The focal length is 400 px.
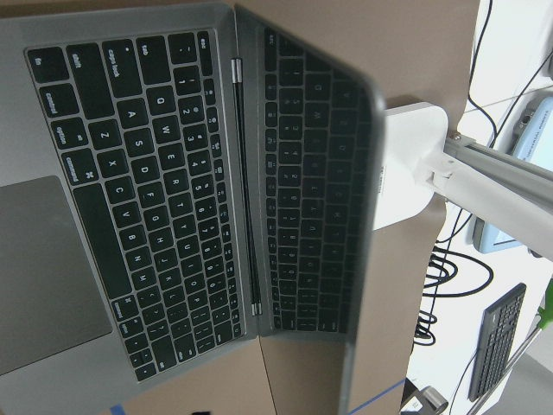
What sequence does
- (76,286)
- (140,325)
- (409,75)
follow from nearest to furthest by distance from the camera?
(76,286) → (140,325) → (409,75)

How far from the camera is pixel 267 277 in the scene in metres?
0.373

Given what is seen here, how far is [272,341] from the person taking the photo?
15.66 inches

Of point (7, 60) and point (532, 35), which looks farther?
point (532, 35)

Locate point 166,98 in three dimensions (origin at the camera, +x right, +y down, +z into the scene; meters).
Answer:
(-0.070, -0.070, 0.254)

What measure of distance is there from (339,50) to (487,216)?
0.179 meters

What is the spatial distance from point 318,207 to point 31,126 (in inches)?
8.20

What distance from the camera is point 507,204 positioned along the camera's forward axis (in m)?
0.311

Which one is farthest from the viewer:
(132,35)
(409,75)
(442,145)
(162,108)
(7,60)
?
(442,145)

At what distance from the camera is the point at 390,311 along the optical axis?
535 mm

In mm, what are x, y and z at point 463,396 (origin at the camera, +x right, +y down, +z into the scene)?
(552, 553, 1180)

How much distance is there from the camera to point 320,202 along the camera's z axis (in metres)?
0.331

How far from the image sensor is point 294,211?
0.337m

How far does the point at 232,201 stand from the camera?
0.316m

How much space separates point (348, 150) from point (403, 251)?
21.9 cm

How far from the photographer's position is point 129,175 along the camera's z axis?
0.868ft

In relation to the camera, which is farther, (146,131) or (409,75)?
(409,75)

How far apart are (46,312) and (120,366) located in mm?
87

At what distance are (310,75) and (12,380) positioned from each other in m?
0.309

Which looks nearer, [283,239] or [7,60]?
[7,60]

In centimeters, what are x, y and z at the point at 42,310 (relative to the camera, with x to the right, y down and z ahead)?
(-16.1, 7.0, 27.6)

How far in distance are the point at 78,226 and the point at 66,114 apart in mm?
73

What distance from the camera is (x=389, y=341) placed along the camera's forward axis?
57.0 centimetres
